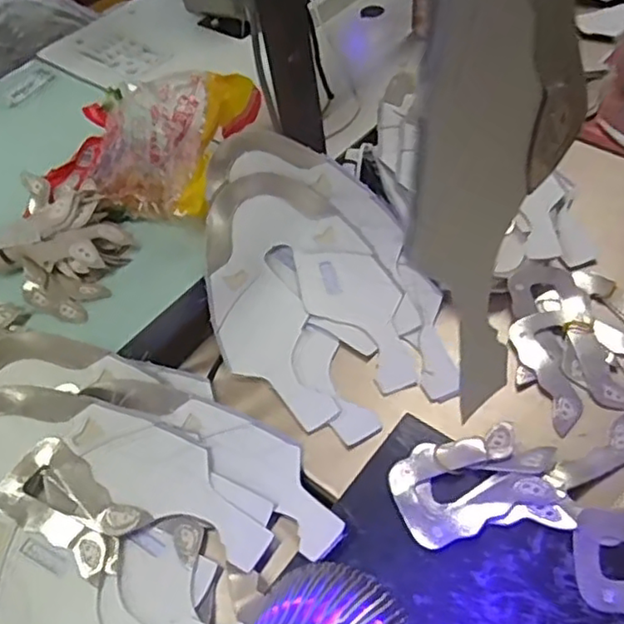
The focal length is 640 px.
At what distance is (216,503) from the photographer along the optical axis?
1.639ft

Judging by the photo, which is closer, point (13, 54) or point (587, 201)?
point (587, 201)

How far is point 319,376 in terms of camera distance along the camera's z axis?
559mm

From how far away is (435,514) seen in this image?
1.489 feet

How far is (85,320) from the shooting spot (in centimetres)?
61.4

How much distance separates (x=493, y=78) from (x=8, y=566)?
462 mm

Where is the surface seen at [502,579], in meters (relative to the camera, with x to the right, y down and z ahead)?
(0.126, 0.177, 0.423)

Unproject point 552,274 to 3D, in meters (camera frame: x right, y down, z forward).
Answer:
(0.222, -0.034, 0.585)

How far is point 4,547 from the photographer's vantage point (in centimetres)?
47.5

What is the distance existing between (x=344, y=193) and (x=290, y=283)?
0.100 metres

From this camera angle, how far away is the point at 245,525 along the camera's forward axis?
0.485 meters

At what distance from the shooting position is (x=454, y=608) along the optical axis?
16.41 inches

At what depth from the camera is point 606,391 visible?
51.8 centimetres

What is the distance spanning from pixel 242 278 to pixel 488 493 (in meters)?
0.294

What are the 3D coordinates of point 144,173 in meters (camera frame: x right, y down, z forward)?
(-0.175, -0.145, 0.677)

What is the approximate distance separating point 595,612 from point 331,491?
19.7 cm

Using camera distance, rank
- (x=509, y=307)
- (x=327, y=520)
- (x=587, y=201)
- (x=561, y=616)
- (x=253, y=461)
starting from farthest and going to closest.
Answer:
(x=587, y=201)
(x=509, y=307)
(x=253, y=461)
(x=327, y=520)
(x=561, y=616)

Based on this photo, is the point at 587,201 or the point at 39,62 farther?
the point at 39,62

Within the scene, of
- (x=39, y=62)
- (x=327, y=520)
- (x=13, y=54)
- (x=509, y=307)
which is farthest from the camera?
(x=13, y=54)

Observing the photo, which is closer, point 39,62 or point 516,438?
point 516,438

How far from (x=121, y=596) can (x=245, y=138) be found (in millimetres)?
399

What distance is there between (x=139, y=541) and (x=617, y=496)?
35.9 cm

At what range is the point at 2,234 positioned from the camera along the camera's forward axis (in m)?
0.637
